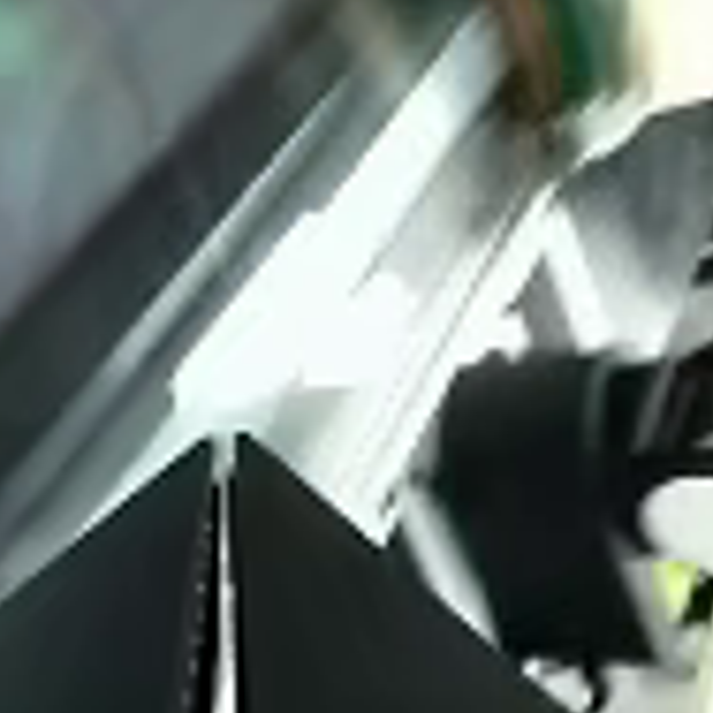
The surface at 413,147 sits 85.6 cm from the camera.
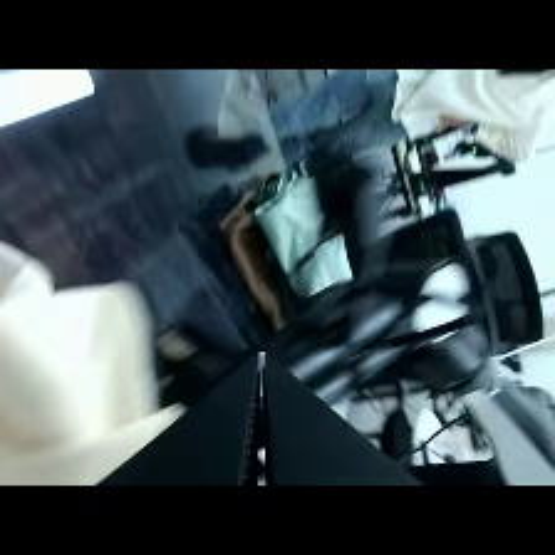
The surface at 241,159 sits 96.7 cm from the camera.
